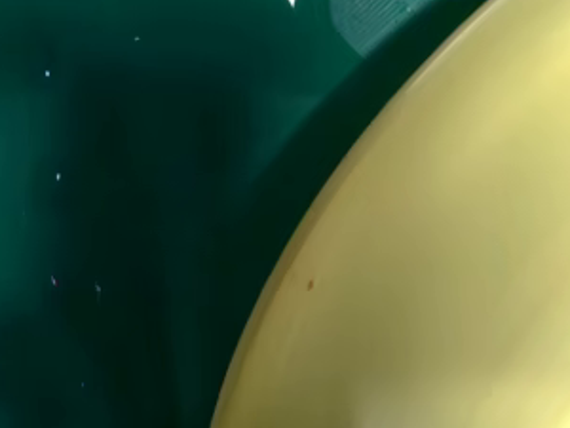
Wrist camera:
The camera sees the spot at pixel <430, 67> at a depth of 8.4cm.
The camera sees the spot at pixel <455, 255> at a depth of 9.0cm.
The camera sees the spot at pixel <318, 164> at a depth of 8.7cm.
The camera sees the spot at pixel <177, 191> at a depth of 8.6cm.
